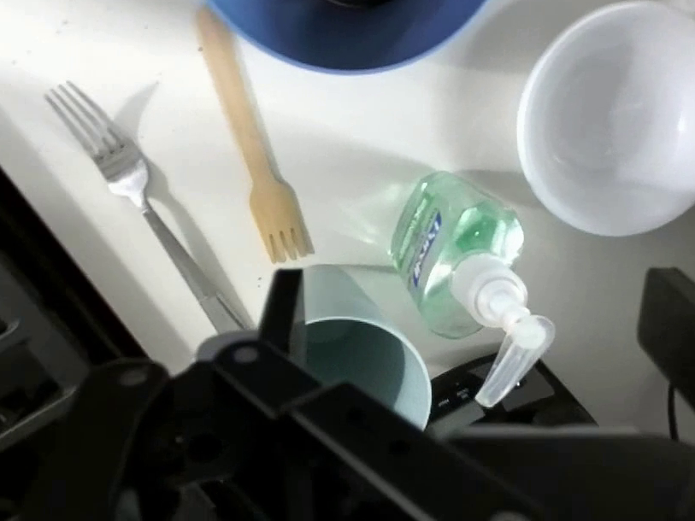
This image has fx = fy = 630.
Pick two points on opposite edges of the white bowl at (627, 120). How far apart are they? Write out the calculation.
Physical span ~ 13.7 cm
Opposite edges: (567, 223), (687, 16)
Span in the image = sqrt((687 - 567)**2 + (223 - 16)**2) = 239 px
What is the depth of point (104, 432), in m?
0.09
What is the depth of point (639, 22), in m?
0.37
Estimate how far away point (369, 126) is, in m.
0.39
